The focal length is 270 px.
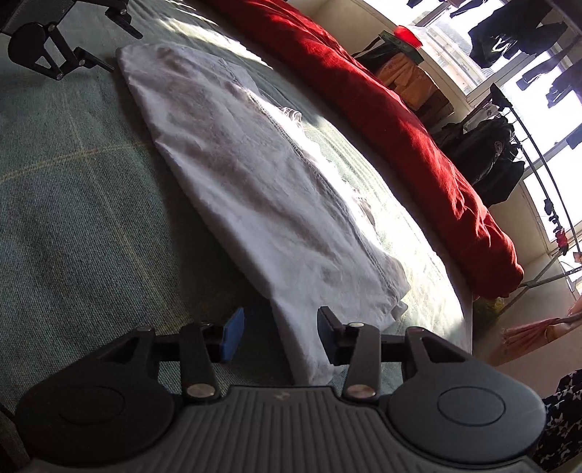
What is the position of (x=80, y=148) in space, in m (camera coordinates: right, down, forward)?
(-0.165, -0.084, 0.167)

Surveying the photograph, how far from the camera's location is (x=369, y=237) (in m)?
0.355

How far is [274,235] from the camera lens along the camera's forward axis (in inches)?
8.77

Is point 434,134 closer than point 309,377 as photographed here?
No

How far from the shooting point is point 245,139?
0.936ft

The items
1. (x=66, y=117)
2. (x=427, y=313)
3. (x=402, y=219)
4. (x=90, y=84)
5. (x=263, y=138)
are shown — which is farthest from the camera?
(x=402, y=219)

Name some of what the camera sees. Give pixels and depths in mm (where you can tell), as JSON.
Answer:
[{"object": "patterned sleeve", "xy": [563, 418]}, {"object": "rolled red duvet", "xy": [400, 127], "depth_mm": 590}]

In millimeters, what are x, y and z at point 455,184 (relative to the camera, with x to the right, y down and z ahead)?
(490, -184, 632)

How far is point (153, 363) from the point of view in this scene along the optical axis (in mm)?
74

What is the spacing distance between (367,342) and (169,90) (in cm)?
32.2

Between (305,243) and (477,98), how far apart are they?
8.191ft

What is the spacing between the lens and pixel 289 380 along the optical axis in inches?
7.24

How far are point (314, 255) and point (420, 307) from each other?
10.27 inches

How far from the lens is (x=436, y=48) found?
1.562 meters

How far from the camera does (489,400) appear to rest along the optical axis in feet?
0.140

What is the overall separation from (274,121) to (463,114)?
2.216 m

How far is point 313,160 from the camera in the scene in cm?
36.7

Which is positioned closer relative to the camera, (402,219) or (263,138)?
(263,138)
